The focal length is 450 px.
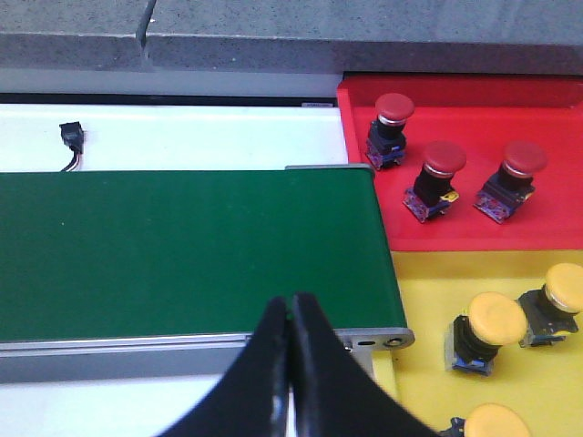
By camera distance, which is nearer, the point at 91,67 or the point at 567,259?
the point at 567,259

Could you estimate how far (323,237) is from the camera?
34.8cm

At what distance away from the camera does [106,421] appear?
1.060ft

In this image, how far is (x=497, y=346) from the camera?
0.30 metres

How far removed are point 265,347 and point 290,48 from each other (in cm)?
44.4

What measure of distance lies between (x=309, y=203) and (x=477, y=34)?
29.3 cm

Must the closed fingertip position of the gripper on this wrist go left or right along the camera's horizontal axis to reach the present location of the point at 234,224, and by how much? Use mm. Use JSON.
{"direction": "left", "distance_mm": 46}

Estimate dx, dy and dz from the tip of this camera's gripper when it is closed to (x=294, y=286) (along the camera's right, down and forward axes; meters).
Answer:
(0.001, 0.024, 0.204)

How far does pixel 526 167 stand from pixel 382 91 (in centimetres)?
20.3

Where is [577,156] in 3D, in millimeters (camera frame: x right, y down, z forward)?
(326, -58, 510)

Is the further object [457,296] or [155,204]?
[457,296]

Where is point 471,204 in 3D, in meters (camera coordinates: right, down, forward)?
(0.186, -0.004, 0.459)

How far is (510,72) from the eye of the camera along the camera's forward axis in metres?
0.51

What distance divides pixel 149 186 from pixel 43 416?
0.605 feet

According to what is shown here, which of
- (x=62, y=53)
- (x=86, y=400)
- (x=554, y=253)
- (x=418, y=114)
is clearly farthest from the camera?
(x=418, y=114)

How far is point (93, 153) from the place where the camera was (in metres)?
0.49

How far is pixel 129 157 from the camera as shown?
48.9cm

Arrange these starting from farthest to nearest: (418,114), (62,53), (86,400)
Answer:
(418,114), (62,53), (86,400)

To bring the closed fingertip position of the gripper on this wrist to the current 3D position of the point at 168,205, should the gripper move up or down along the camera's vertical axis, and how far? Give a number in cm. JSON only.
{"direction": "up", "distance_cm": 3.4}

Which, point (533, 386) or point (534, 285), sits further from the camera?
point (534, 285)

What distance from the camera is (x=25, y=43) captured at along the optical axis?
46.4 centimetres

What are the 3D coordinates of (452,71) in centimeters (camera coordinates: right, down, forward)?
(18.5, -15.5, 51.1)

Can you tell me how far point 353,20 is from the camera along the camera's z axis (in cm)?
50.3

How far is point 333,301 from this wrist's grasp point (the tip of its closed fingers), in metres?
0.20

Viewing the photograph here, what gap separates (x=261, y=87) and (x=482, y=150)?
26.6 cm

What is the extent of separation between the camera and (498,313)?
300 millimetres

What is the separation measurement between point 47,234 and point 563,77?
565 mm
